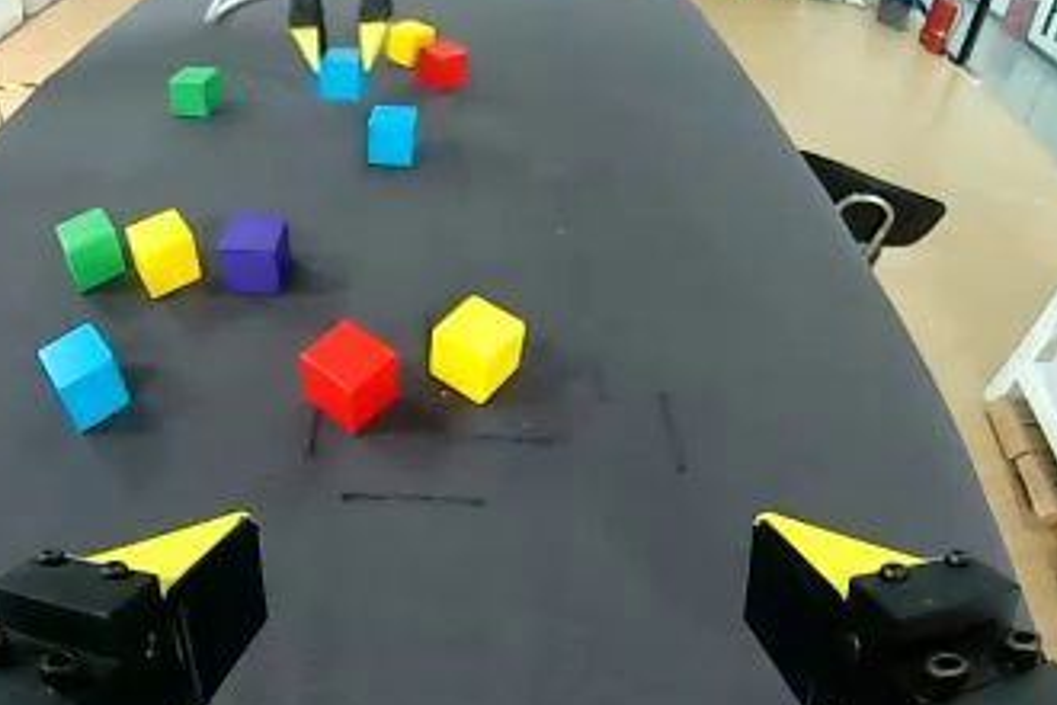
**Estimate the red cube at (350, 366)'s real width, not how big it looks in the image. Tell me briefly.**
Something like 0.04 m.

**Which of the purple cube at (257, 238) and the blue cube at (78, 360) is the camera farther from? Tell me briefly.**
I think the purple cube.

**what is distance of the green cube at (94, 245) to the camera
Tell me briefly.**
It's 0.30 m away.

